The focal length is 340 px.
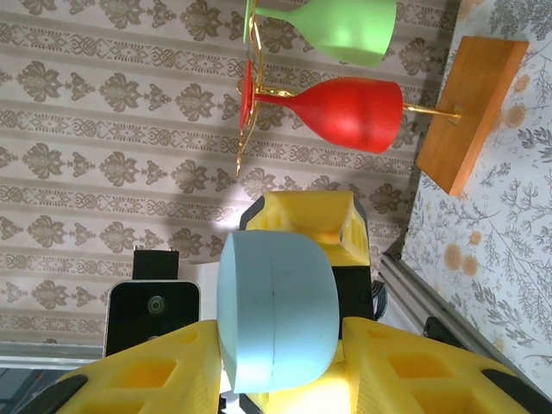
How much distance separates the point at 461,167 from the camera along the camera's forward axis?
47.9cm

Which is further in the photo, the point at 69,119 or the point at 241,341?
the point at 69,119

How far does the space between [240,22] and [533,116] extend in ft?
1.569

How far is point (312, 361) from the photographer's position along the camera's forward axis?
76 millimetres

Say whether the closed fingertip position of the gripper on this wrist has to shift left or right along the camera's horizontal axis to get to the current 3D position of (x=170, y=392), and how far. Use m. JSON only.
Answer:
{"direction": "left", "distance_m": 0.020}

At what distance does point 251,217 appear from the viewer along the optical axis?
14.4 cm

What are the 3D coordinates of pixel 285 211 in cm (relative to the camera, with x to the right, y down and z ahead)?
(0.3, 0.2, 11.7)

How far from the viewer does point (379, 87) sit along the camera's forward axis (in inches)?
14.26

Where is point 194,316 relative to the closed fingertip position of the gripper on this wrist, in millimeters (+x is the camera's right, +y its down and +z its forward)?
(-42, 17, 68)

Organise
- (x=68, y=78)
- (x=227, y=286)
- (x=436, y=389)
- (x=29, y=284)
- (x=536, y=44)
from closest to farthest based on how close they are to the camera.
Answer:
(x=436, y=389)
(x=227, y=286)
(x=536, y=44)
(x=68, y=78)
(x=29, y=284)

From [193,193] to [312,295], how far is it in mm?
628

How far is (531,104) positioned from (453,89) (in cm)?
14.0

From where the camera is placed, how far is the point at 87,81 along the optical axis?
602mm

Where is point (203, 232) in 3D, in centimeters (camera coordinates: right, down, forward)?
(-15.6, 5.3, 70.0)

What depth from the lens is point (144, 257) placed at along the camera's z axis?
0.563 ft

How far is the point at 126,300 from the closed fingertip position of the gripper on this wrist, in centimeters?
9.3

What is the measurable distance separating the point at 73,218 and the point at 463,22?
0.785m

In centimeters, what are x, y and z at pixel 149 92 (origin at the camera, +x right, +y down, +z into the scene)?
(-23.8, -21.0, 61.8)

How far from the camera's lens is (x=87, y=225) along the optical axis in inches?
26.47

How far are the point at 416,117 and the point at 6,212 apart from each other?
83.0 cm

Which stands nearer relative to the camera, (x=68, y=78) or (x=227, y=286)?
(x=227, y=286)

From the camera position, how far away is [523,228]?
38.6cm

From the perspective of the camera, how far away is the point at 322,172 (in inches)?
27.08

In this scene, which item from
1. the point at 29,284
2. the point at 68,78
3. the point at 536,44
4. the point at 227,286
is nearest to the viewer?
the point at 227,286

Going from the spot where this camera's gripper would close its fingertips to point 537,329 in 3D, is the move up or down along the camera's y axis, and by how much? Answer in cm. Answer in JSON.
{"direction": "down", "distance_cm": 9.5}

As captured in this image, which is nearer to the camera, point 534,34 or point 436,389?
point 436,389

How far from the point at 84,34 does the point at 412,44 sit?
0.596 metres
